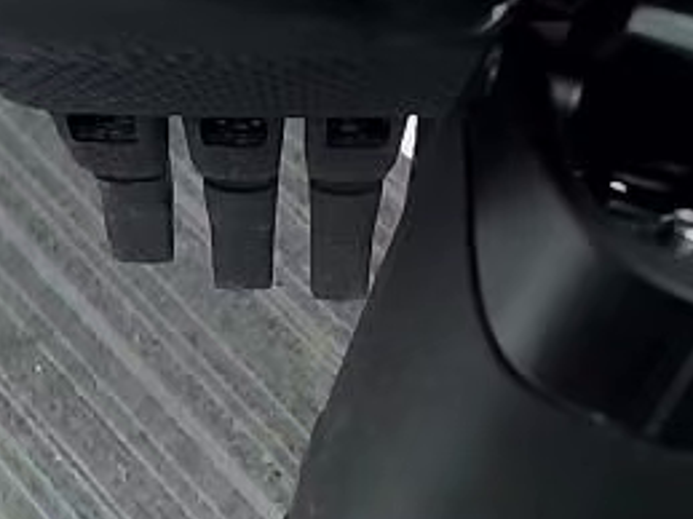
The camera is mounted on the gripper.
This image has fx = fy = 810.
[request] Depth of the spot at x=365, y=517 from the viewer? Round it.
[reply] 0.08 m
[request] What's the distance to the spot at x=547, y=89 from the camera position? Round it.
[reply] 0.06 m
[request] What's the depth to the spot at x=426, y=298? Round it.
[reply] 0.07 m
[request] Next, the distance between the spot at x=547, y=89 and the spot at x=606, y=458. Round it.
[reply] 0.03 m
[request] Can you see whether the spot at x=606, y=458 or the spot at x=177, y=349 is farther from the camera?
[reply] the spot at x=177, y=349
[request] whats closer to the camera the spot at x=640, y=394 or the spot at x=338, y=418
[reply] the spot at x=640, y=394
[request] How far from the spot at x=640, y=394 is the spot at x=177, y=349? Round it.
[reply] 0.52 m
